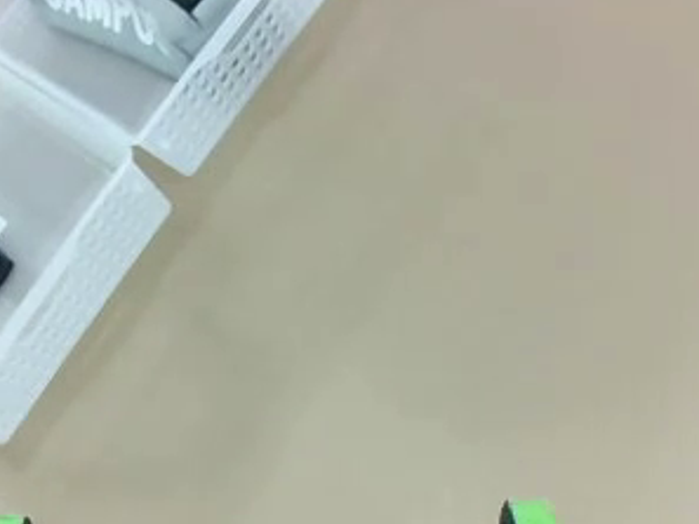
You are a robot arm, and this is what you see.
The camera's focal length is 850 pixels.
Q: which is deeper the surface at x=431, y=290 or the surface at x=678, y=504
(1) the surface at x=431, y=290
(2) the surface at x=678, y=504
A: (1)
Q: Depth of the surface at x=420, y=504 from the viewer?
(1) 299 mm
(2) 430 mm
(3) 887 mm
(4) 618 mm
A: (2)
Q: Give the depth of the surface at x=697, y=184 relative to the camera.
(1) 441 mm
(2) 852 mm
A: (1)
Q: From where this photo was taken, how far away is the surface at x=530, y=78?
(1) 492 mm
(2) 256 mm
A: (1)
